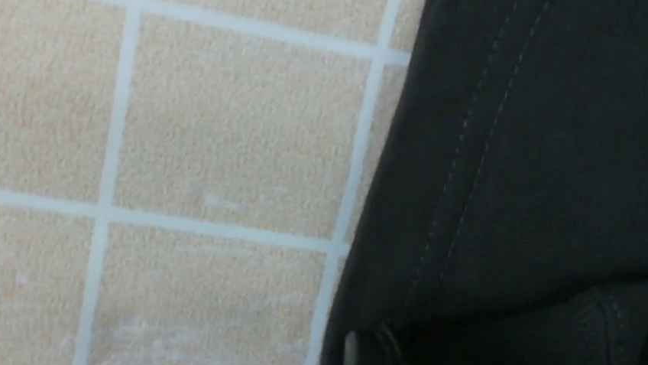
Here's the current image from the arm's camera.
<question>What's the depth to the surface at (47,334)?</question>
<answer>5.3 in</answer>
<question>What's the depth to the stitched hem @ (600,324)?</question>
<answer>6.0 in</answer>
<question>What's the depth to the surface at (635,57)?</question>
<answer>5.8 in</answer>
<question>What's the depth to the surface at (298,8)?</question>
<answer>5.3 in</answer>
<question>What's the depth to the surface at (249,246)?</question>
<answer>5.6 in</answer>
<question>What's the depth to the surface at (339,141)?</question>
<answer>5.6 in</answer>
